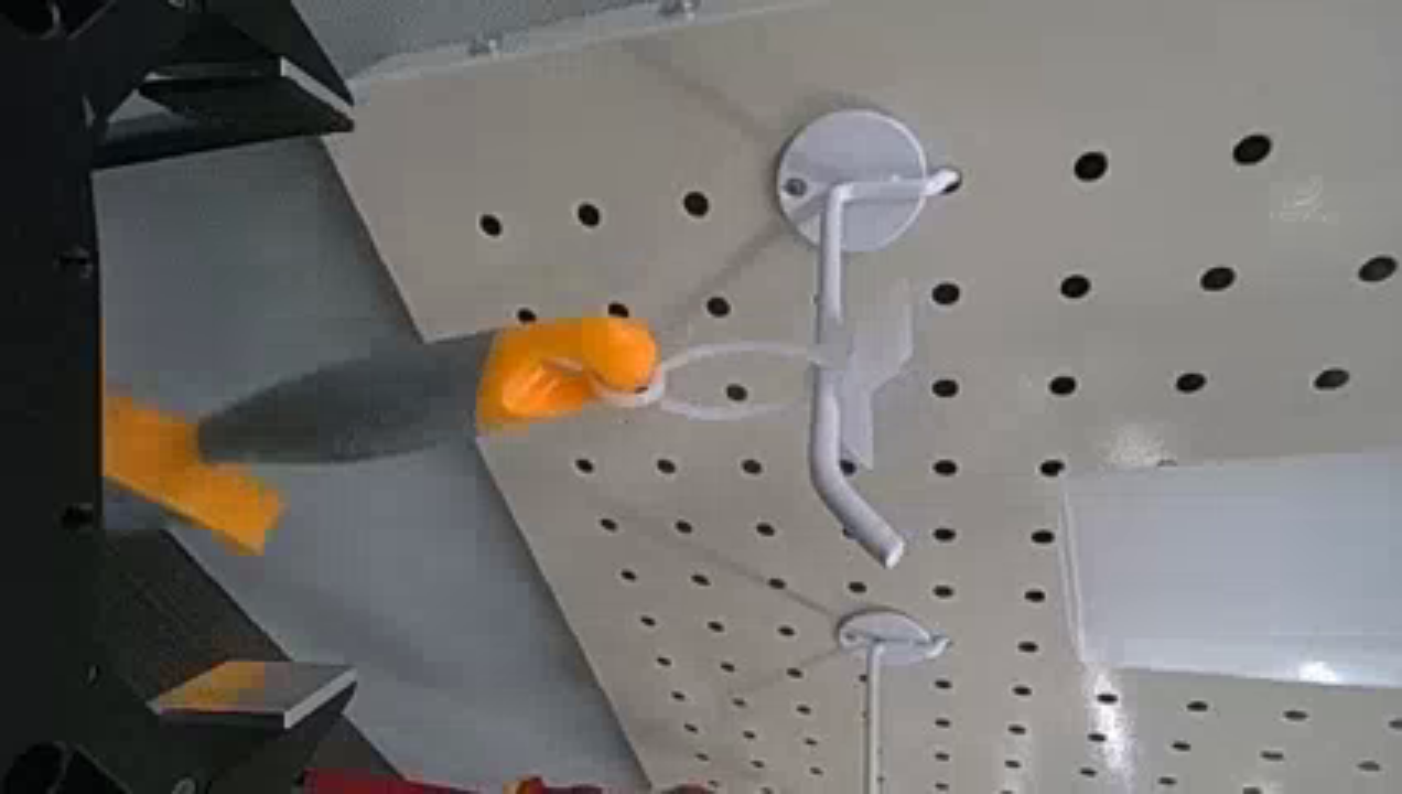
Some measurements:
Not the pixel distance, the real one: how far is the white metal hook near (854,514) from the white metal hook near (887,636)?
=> 19.1 centimeters
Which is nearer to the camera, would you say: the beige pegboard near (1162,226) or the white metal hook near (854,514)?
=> the white metal hook
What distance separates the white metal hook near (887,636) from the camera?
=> 26.1 centimeters
